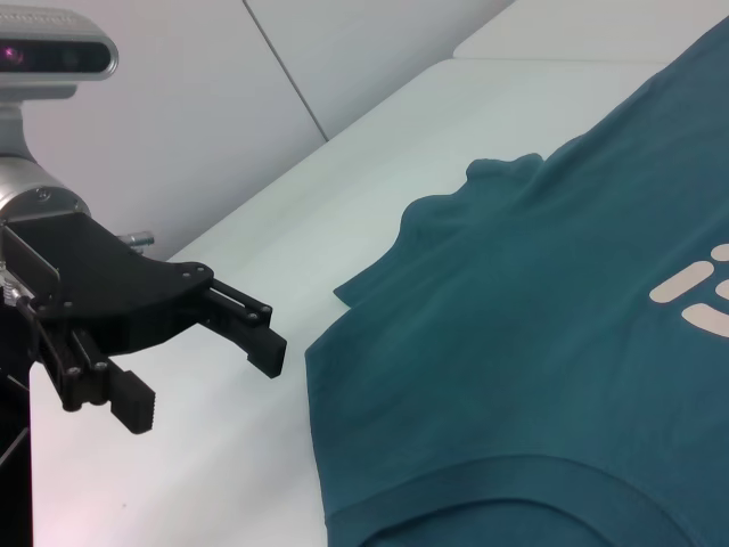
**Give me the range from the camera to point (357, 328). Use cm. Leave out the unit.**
47.5

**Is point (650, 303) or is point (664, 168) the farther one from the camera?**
point (664, 168)

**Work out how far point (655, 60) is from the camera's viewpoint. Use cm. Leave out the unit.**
56.3

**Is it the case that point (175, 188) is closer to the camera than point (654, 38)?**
no

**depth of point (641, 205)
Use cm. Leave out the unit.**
42.3

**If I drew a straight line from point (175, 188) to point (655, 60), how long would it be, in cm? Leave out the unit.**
53.4

